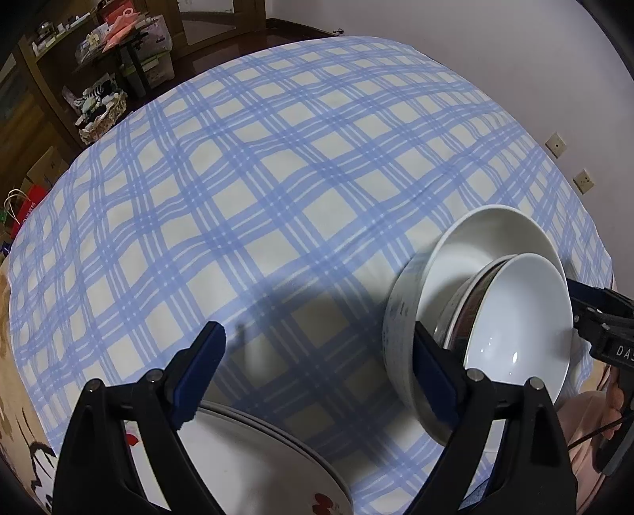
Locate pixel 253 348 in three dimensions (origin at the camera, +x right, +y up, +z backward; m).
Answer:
(-0.038, -0.057, -0.144)

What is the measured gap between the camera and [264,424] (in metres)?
0.108

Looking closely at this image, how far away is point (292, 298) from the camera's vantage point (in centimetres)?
15.3

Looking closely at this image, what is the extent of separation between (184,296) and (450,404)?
0.163 meters

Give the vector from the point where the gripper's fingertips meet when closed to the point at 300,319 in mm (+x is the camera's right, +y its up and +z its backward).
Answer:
(-8, -3, -19)

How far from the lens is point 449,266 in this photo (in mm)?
153

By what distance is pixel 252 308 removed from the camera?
15.0cm

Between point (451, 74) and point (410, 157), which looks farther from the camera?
point (451, 74)

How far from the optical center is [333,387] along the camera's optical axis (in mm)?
139

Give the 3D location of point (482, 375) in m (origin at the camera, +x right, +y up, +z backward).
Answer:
(0.060, -0.042, -0.064)

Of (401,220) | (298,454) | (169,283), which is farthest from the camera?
(401,220)

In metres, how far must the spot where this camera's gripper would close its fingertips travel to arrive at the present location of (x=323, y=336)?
0.023

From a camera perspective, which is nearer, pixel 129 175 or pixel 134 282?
pixel 134 282

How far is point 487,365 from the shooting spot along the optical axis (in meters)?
0.127

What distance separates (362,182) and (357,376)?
0.466 feet

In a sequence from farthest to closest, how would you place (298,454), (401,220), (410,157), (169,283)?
(410,157), (401,220), (169,283), (298,454)

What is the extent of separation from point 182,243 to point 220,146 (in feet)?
0.320

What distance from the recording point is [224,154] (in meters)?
0.193

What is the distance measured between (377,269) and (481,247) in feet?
0.265

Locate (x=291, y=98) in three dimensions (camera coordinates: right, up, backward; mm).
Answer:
(-24, 171, -220)

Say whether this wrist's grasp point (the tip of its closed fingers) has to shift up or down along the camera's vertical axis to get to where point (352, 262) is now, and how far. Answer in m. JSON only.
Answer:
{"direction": "up", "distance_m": 0.032}

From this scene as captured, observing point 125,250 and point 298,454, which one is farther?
point 125,250

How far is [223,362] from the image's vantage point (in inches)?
5.58

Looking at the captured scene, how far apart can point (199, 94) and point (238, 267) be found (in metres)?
0.231

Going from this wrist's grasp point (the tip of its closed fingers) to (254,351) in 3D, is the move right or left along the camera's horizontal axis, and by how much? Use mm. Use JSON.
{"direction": "left", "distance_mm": 37}

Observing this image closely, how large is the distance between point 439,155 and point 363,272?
0.146 m

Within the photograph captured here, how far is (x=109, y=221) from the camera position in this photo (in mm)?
168
